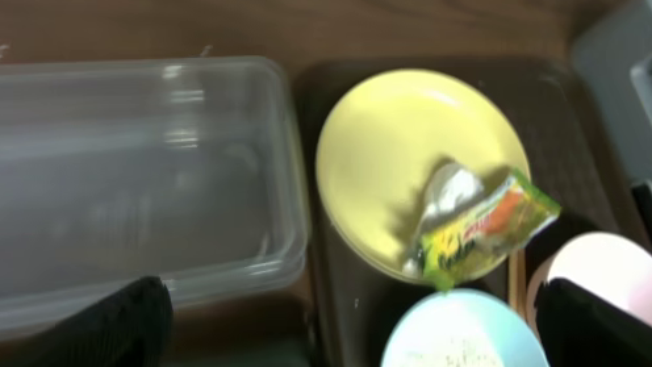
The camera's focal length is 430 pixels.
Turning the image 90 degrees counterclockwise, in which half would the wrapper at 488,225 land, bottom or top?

Top

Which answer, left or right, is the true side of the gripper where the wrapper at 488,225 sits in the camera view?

Right

